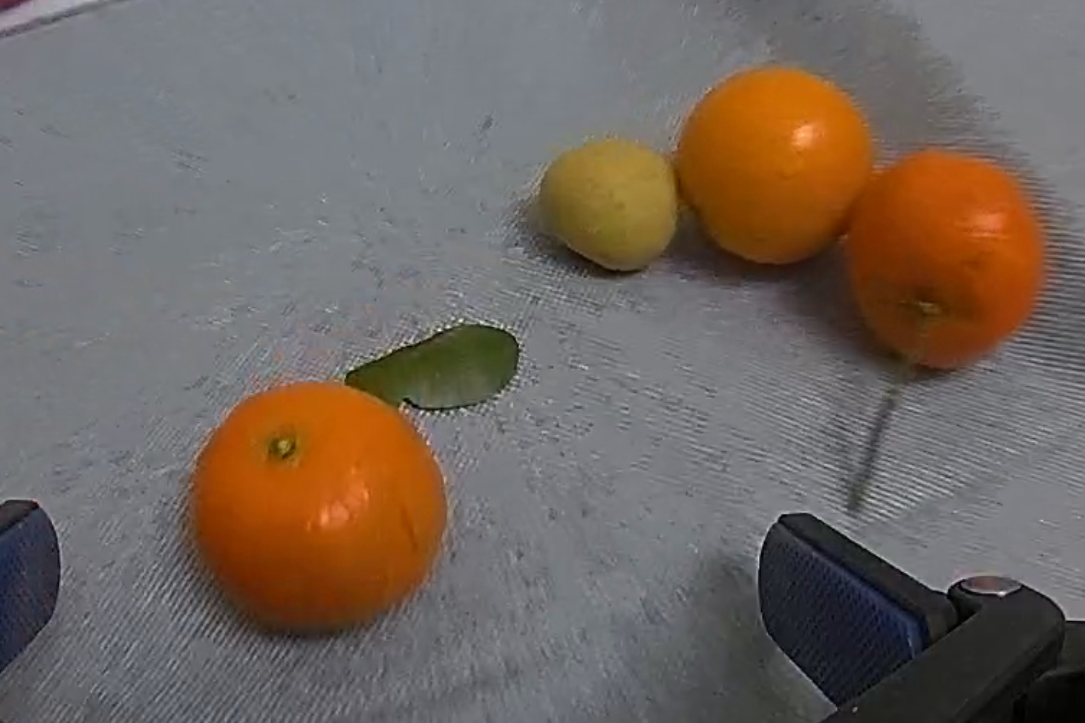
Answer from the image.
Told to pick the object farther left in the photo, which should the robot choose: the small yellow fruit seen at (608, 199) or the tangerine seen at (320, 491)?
the tangerine

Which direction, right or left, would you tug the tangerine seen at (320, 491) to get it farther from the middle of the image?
left

